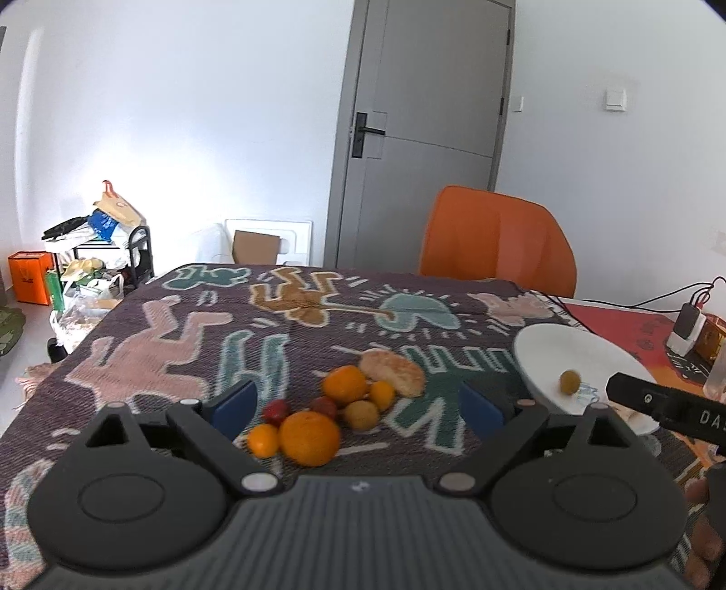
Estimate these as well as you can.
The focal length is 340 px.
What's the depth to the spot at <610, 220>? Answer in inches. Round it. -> About 35 in
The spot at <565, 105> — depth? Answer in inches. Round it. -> About 41 in
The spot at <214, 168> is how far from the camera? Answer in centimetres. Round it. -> About 151 cm
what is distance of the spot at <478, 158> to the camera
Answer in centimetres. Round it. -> About 163 cm
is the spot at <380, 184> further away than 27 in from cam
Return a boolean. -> True
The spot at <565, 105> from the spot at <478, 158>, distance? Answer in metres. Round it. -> About 0.63 m
